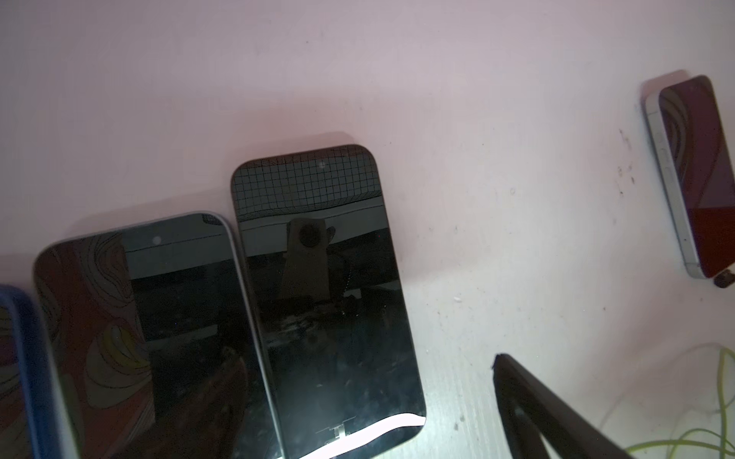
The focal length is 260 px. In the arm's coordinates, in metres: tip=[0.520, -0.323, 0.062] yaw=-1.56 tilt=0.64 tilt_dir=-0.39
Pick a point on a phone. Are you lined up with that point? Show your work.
Phone: pixel (325, 293)
Going straight down, the gripper lands at: (349, 340)
Offset right in the image ≈ -0.012 m
Offset up in the image ≈ 0.022 m
Image right, in the arm's axes = (cos(yaw), sin(yaw)) = (cos(-1.56), sin(-1.56)) = (0.011, -1.000)
Image up, in the arm's axes = (-sin(yaw), cos(yaw)) = (1.000, 0.011)
Move = offset right · image right + offset up · image up = -0.012 · (0.011, -1.000) + 0.022 · (1.000, 0.011) = (0.022, 0.012) m
Goal = tip + move = (0.520, -0.323) + (0.022, 0.012) = (0.542, -0.311) m
Length of the move = √(0.022² + 0.012²) = 0.025 m
Lined up (within 0.02 m)? 0.025 ≥ 0.02, so no
